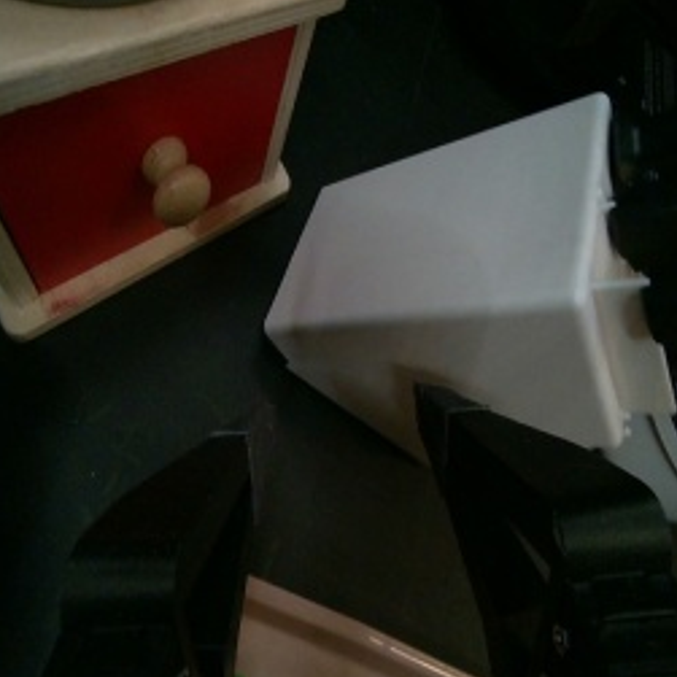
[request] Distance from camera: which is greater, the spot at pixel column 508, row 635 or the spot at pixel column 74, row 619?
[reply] The spot at pixel column 508, row 635.
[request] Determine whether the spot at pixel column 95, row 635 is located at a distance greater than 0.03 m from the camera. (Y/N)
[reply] Y.
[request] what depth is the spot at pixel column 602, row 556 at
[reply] 0.071 m.
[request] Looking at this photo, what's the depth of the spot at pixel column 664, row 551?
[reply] 0.072 m.
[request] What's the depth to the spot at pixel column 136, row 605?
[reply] 0.068 m.
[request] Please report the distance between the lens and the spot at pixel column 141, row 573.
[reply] 0.069 m.
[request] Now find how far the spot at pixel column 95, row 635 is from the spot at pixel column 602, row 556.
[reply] 0.085 m.
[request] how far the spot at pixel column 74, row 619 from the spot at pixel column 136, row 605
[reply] 0.010 m.
